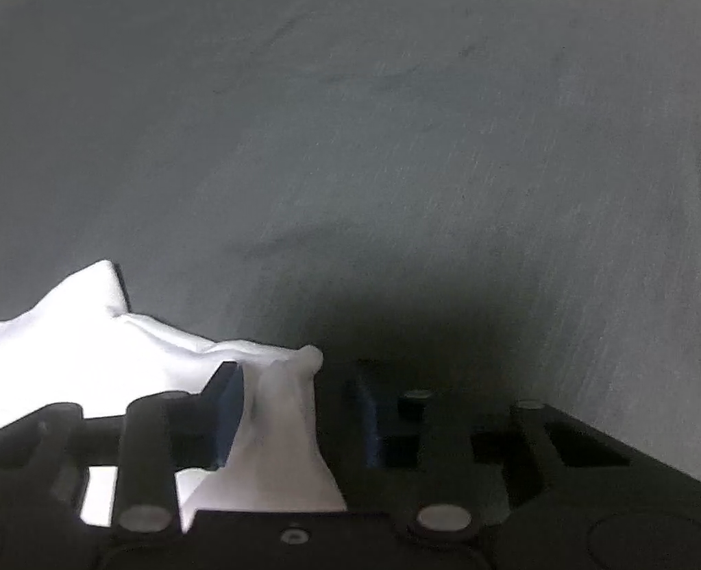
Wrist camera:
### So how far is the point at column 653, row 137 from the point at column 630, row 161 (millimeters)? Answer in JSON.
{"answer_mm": 15}

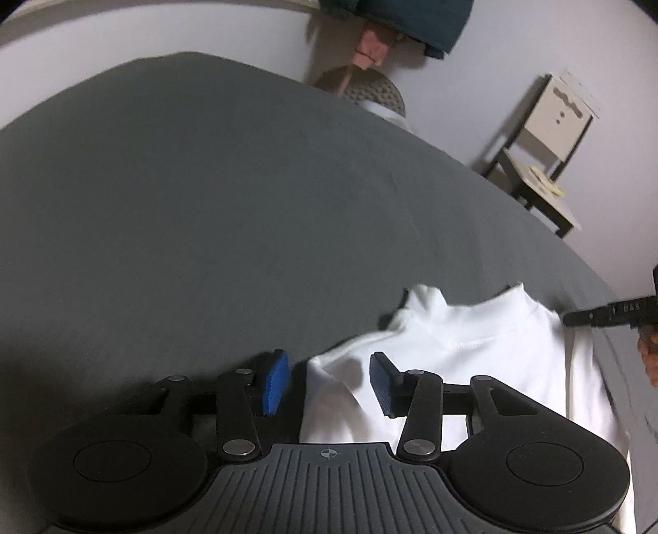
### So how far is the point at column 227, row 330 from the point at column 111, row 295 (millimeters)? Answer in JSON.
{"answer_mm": 58}

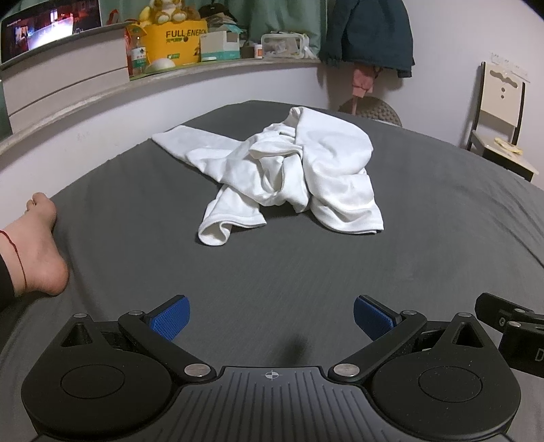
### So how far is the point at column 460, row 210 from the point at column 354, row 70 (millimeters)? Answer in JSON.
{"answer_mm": 1148}

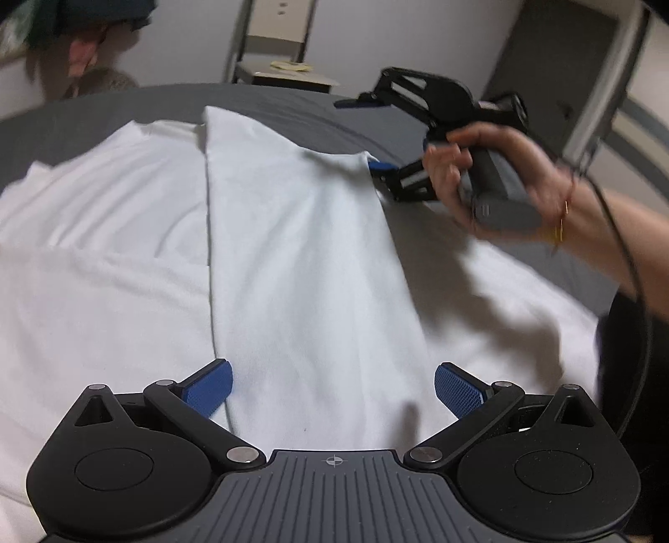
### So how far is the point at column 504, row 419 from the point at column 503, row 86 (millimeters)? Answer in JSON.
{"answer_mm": 2855}

